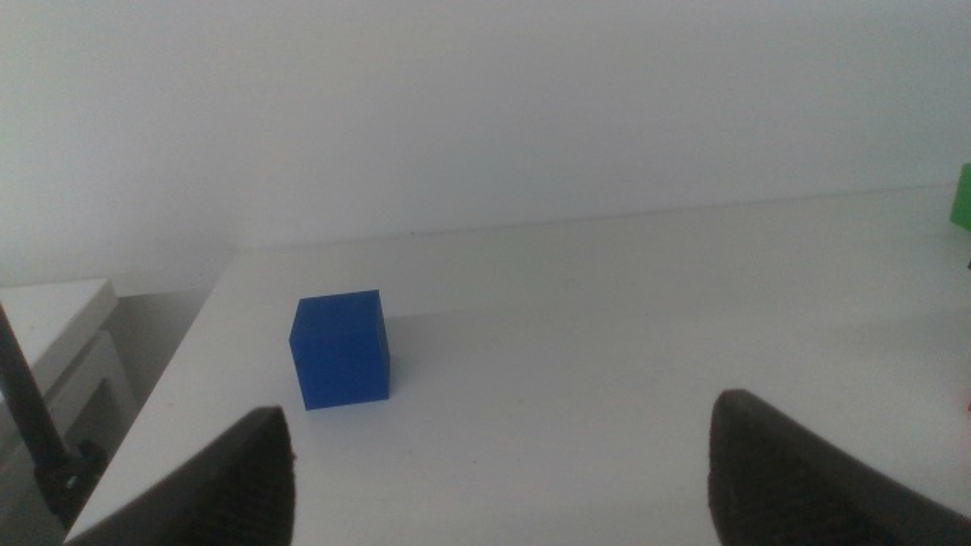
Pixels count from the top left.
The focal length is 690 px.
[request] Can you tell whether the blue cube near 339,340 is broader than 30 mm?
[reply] yep
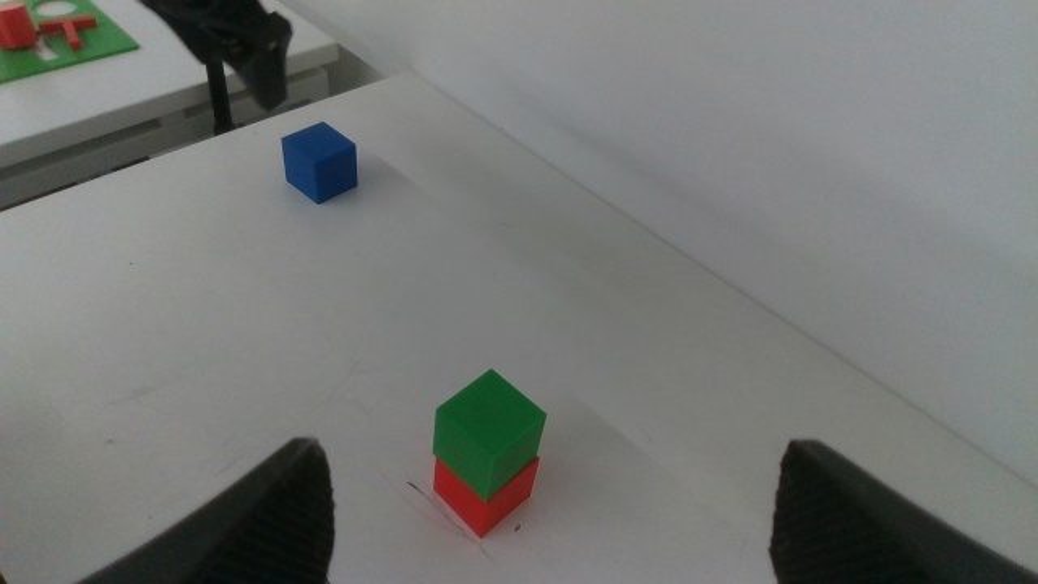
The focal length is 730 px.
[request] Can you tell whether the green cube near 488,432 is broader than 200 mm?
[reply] nope
